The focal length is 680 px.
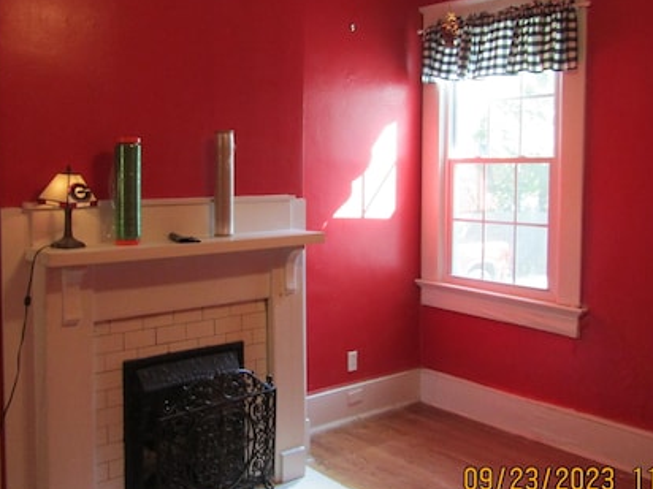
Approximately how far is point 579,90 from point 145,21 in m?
2.13

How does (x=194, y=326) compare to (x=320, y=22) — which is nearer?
(x=194, y=326)

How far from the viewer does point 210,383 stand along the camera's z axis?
2769mm

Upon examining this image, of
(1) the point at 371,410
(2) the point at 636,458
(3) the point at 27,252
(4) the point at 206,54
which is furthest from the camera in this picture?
(1) the point at 371,410

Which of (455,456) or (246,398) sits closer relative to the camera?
(246,398)

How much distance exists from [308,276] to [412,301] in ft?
2.81

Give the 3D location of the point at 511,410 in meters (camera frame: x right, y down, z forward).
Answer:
(1.00, 0.90, 3.87)

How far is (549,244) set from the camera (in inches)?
144

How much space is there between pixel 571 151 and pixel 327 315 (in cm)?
152

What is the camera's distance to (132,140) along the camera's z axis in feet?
8.08

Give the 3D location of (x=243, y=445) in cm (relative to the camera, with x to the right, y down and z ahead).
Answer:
(-35, 84, 288)

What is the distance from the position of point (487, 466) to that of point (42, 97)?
8.59 ft

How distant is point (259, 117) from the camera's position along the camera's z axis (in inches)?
120

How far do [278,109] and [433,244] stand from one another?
1.48 m

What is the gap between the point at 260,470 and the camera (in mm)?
2963

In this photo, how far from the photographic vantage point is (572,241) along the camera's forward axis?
3.53 metres

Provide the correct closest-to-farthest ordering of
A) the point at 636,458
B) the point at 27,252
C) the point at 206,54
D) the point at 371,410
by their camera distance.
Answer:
the point at 27,252 < the point at 206,54 < the point at 636,458 < the point at 371,410

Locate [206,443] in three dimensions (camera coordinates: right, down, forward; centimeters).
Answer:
(-48, 80, 275)

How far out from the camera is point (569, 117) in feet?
11.4

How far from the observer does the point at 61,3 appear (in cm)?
241

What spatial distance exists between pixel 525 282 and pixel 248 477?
5.98ft

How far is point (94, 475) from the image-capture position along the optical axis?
2.56m

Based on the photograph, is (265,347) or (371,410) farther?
(371,410)
